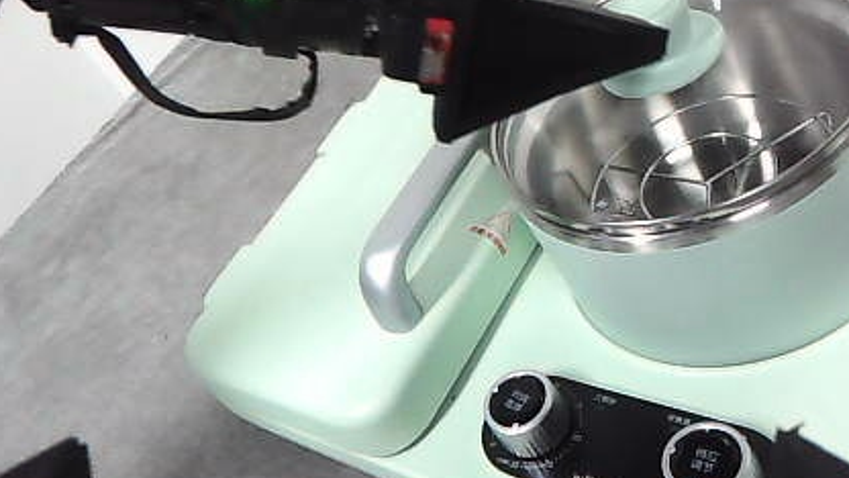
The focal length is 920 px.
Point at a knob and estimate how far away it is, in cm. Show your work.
Location: (527, 411)
Opposite edges: (497, 384), (558, 444)
Size in the image = sqrt((558 - 497)**2 + (444 - 384)**2) = 86 px
Actual size ~ 3.7 cm
Distance from the camera = focal length * actual size / size in the image = 920 * 3.7 / 86 = 39.6 cm
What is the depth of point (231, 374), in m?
0.478
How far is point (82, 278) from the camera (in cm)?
79.0
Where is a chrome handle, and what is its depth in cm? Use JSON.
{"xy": [382, 272], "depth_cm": 42.0}
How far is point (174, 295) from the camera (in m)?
0.707
